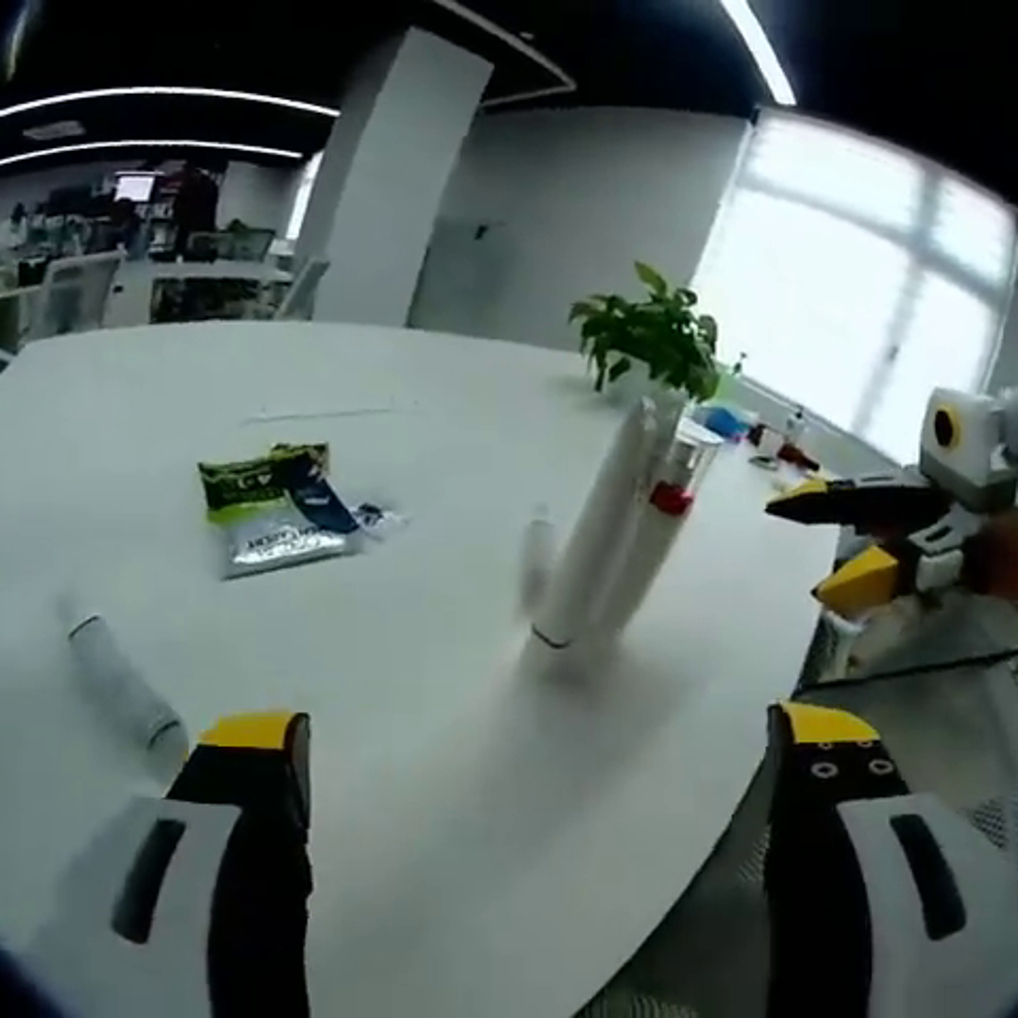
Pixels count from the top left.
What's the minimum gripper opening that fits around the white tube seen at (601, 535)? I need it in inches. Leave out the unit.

1.1

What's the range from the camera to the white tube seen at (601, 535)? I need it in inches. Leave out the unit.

8.8

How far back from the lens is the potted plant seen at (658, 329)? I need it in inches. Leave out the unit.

36.9

